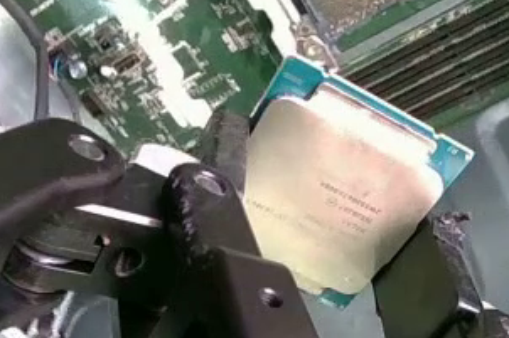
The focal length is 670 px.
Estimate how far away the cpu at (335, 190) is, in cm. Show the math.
True size ≈ 4.1 cm
Edges: (248, 140), (412, 234)
Size in pixels = √((412 − 248)² + (234 − 140)²) = 189 px
Distance = focal length × true size ÷ size in pixels = 670 × 4.1 ÷ 189 = 14.5 cm
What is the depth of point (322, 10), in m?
0.287
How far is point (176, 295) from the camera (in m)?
0.097
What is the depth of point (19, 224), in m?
0.087
